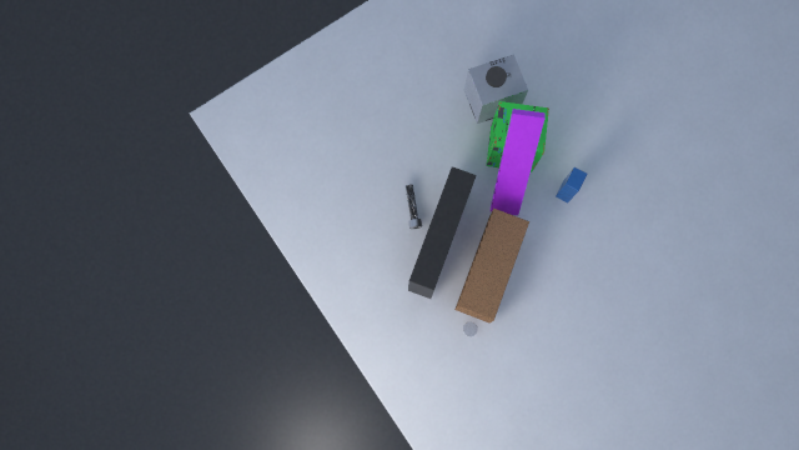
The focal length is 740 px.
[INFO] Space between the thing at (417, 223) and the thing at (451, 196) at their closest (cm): 1.3
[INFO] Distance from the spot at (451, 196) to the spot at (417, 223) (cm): 9.6
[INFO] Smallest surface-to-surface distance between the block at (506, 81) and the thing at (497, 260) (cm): 13.9
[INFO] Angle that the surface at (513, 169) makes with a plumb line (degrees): 32
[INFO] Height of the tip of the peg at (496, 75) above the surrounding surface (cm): 0.7
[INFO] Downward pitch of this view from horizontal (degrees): 78
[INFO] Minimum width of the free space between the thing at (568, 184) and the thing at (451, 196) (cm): 12.3
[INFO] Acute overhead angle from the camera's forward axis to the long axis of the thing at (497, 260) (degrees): 22
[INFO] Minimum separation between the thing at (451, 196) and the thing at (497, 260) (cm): 3.6
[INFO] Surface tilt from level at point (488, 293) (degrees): 0
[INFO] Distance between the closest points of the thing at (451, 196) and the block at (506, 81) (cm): 10.4
